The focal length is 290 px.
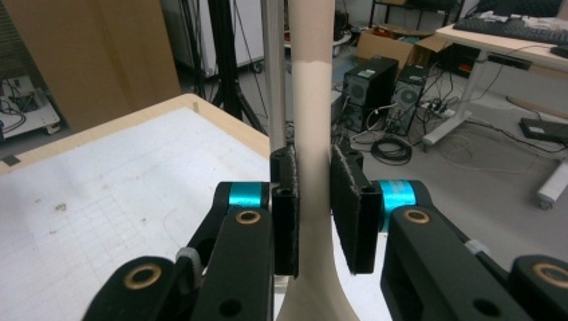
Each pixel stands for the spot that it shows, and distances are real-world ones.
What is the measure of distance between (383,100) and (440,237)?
6.266 feet

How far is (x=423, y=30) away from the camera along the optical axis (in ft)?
9.20

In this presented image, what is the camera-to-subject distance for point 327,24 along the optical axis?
88mm

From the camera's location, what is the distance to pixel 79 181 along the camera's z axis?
0.55 m

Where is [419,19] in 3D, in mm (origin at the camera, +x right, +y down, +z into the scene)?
(1312, -1359, 2788)

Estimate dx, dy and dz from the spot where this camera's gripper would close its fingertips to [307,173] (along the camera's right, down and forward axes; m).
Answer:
(0.000, -0.002, -0.007)

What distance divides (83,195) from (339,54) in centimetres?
287.7

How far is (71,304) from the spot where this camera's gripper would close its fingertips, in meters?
0.41

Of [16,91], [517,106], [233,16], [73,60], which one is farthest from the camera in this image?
[517,106]

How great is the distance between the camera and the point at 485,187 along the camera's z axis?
1.43 m

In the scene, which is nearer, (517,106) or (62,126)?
(62,126)

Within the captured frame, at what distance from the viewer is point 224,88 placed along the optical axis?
1551 millimetres

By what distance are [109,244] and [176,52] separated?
7.314 feet

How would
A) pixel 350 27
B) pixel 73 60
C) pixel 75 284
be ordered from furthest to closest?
pixel 350 27 → pixel 73 60 → pixel 75 284

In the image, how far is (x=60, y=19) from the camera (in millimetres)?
1509

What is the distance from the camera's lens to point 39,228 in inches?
18.08

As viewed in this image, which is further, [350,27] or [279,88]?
[350,27]

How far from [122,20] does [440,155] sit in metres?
1.98

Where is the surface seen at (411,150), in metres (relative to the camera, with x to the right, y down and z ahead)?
(0.728, -0.055, 1.651)

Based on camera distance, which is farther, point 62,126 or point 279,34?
point 62,126

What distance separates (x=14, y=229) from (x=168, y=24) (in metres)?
2.15

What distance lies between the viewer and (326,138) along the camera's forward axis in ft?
0.33

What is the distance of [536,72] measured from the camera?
4.721 ft

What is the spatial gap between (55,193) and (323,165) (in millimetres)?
600

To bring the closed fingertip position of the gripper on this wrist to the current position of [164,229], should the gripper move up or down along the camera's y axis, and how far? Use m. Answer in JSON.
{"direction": "down", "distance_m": 0.102}

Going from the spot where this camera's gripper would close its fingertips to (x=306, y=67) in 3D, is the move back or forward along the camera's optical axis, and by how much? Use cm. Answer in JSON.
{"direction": "back", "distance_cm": 2.1}

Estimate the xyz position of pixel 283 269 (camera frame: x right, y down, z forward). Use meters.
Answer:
(0.000, 0.030, 0.079)
